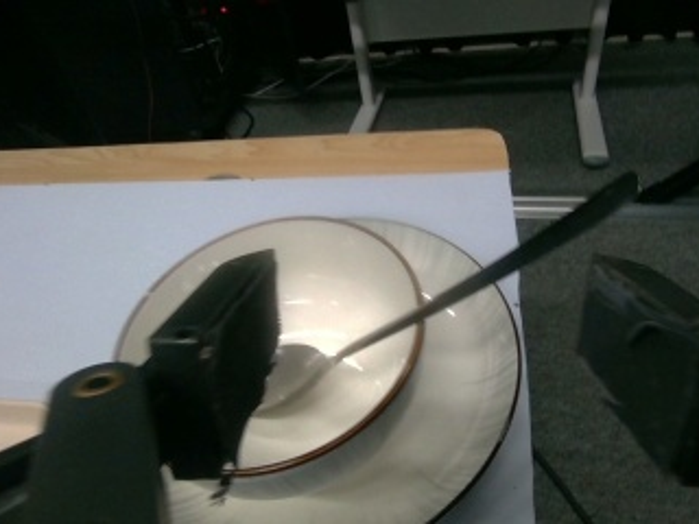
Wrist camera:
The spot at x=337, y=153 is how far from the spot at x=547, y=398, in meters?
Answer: 0.665
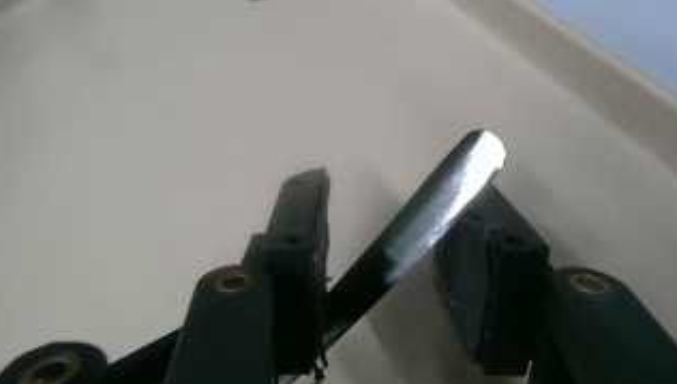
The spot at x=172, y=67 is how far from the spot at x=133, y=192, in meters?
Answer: 0.056
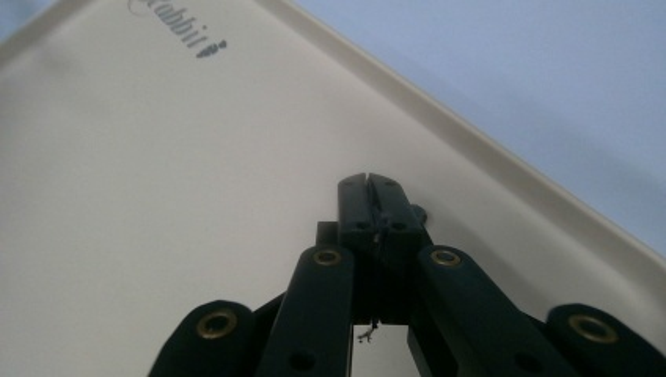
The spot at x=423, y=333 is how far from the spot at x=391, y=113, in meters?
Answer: 0.111
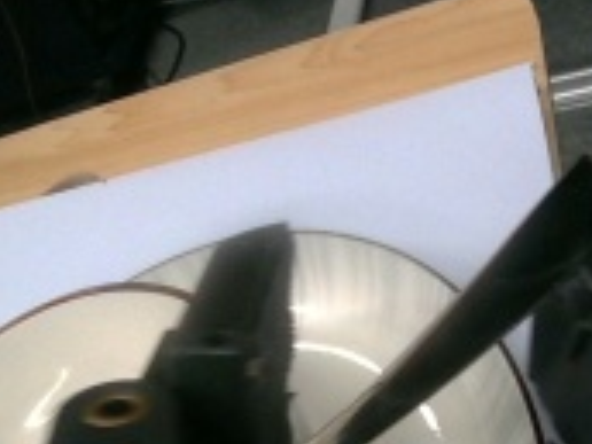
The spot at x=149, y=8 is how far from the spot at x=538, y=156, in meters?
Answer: 1.841
